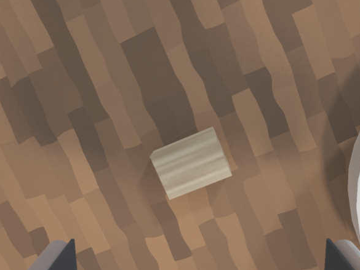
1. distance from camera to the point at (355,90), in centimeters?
20.7 centimeters
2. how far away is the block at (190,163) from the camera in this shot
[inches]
8.1 inches
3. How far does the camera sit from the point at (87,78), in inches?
8.7 inches
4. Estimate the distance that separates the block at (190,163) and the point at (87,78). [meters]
0.084 meters
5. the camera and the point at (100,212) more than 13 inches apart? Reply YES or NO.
NO
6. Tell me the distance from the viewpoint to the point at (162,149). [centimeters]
21.5 centimeters
